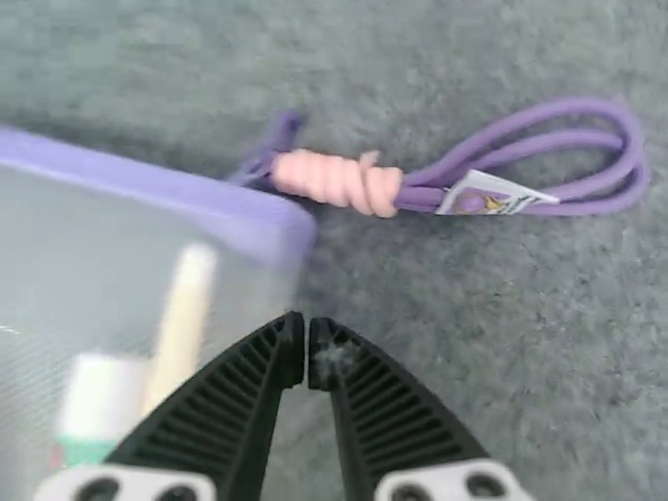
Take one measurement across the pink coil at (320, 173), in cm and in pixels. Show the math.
Actual span ≈ 4.4 cm
Opposite edges: (272, 165), (398, 188)
Apparent span = √((398 - 272)² + (188 - 165)²) = 128 px
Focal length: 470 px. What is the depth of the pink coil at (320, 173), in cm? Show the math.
Distance = focal length × actual span / apparent span = 470 × 4.4 / 128 = 16.2 cm
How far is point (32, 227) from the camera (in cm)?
15.8
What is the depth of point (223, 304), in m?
0.151
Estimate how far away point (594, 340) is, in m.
0.163
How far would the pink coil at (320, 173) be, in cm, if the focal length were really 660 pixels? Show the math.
Distance = focal length × actual span / apparent span = 660 × 4.4 / 128 = 22.7 cm
